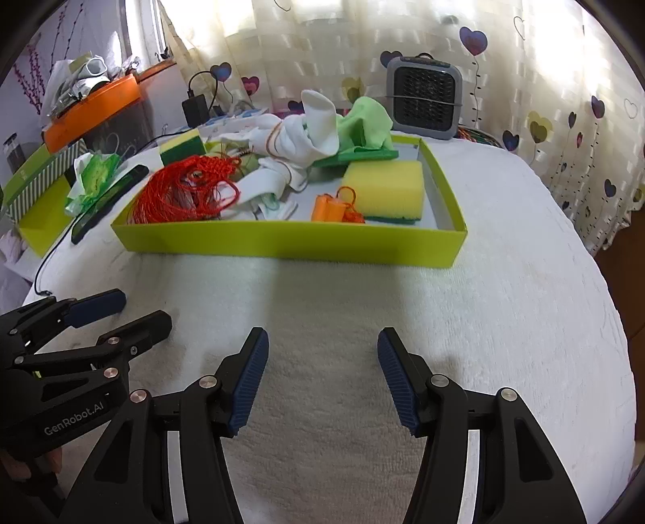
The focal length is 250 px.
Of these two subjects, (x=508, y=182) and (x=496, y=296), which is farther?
(x=508, y=182)

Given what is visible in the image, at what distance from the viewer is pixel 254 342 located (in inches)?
4.04

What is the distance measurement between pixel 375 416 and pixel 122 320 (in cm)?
18.5

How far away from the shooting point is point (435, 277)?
149 millimetres

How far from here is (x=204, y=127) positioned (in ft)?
1.284

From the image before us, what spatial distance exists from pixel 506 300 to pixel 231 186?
20.6cm

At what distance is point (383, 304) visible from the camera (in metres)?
0.140

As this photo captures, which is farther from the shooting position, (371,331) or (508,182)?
(508,182)

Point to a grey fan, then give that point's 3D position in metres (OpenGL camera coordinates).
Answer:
(423, 96), at (0.153, 0.257, -0.277)

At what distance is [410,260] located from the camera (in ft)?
0.489

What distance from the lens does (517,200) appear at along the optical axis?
0.205 meters

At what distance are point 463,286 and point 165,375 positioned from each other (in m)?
0.195

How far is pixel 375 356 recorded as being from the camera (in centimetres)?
12.1

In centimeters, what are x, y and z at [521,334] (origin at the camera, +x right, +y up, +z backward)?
(12.8, -4.1, -11.5)

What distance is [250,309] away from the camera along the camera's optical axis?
0.144 metres

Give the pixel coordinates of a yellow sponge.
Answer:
(388, 188)

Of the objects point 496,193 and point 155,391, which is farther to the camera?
point 496,193

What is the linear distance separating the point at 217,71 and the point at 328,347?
539mm

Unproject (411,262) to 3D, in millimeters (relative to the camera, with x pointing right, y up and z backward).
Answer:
(58, 5, -150)
